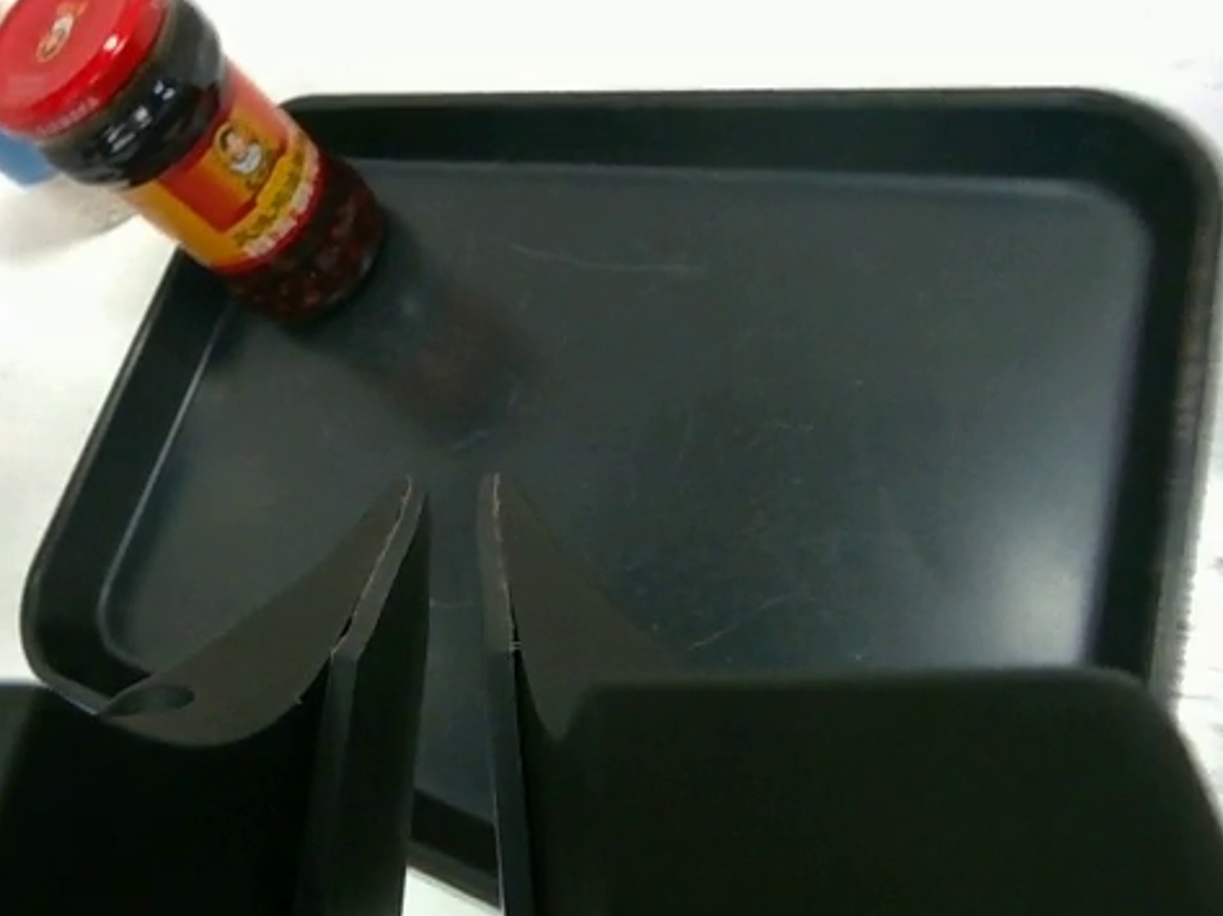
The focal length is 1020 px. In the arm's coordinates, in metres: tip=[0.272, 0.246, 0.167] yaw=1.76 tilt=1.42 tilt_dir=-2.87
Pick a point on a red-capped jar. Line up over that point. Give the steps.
Red-capped jar: at (107, 68)
Where the gripper would land: (732, 696)
Error right in the image ≈ -0.114 m
Error up in the image ≈ 0.151 m
Image right, in the arm's axes = (cos(yaw), sin(yaw)) = (cos(1.76), sin(1.76)) = (-0.188, 0.982)
Image up, in the arm's axes = (-sin(yaw), cos(yaw)) = (-0.982, -0.188)
Move = error right × image right + error up × image up = -0.114 × (-0.188, 0.982) + 0.151 × (-0.982, -0.188) = (-0.127, -0.140) m
New position = tip + move = (0.272, 0.246) + (-0.127, -0.140) = (0.145, 0.106) m
Distance to move = √((-0.127)² + (-0.140)²) = 0.189 m
Lined up before the move (within 0.02 m)? 0.189 ≥ 0.02, so no
